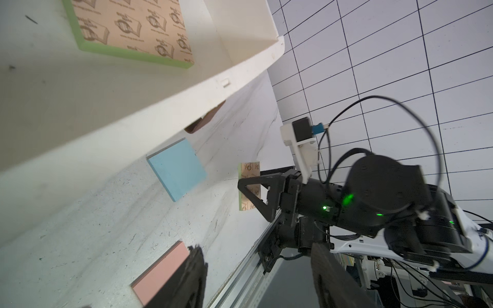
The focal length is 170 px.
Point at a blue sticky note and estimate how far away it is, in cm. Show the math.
Location: (175, 164)
Edge pixels: (165, 148), (191, 188)
Apparent size = √((191 - 165)² + (188 - 148)²) = 48 px
True size ≈ 8.1 cm
Depth = focal length · true size / apparent size = 170 · 8.1 / 48 = 28.7 cm
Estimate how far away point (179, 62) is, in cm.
14.0
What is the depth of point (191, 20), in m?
0.17
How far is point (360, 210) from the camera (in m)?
0.19
